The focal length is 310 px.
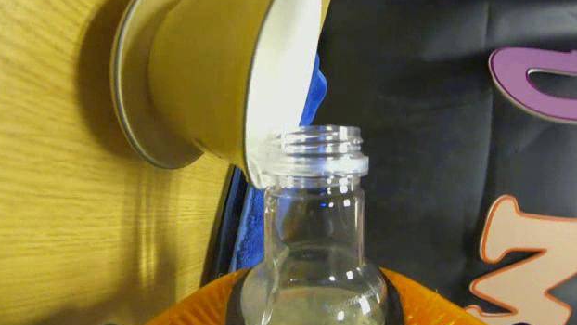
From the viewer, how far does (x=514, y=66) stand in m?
0.436

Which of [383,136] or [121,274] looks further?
[383,136]

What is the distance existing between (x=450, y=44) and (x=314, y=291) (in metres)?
0.571

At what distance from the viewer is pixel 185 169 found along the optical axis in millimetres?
209

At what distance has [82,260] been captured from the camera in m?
0.118

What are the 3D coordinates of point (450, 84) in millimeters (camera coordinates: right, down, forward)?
(303, -164, 481)

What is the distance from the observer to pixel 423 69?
49.5 centimetres

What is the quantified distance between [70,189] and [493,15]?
71.0cm

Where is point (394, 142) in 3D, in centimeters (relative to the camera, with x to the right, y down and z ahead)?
(19.2, -3.9, 51.1)

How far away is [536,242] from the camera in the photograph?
388 mm

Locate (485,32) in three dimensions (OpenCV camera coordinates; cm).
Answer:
(39.6, -29.5, 45.0)

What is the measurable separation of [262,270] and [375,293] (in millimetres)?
48

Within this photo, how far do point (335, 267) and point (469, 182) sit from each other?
45.7 centimetres

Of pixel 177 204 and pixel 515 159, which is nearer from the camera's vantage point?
pixel 177 204

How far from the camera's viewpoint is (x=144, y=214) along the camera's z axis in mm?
170

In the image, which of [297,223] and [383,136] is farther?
[383,136]

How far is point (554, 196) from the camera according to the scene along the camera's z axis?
1.294ft

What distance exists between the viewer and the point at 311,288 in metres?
0.107

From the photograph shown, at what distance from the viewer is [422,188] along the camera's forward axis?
18.92 inches

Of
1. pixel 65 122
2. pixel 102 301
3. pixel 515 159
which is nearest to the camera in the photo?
pixel 65 122

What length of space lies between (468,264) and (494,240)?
0.068m

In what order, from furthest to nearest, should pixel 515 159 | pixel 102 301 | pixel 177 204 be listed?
pixel 515 159
pixel 177 204
pixel 102 301

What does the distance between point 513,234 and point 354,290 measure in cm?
48.7
